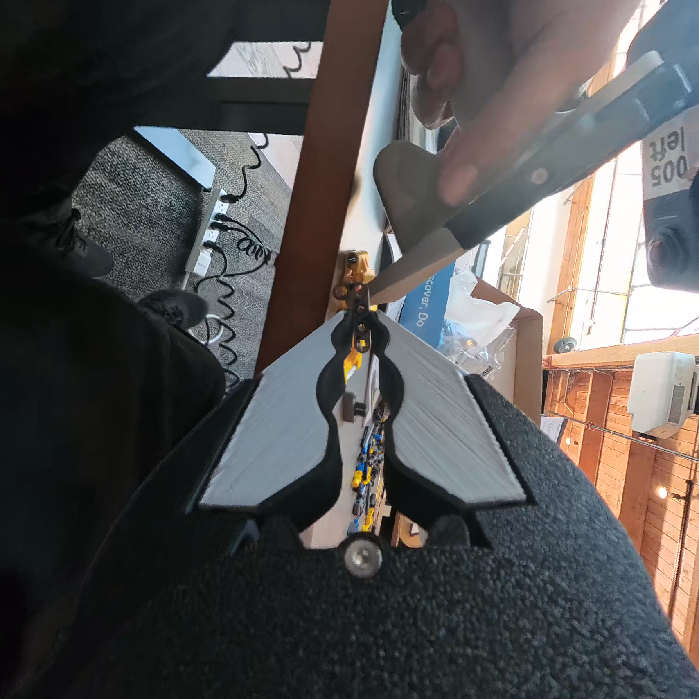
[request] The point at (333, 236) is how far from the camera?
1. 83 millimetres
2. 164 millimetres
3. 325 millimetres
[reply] 2.
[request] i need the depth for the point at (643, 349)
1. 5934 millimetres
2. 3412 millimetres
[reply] 2.
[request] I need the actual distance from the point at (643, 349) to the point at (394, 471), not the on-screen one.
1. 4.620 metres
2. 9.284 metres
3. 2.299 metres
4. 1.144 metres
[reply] 1.
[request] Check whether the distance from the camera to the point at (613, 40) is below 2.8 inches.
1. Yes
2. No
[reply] 2.
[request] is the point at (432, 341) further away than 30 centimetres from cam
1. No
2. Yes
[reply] 2.
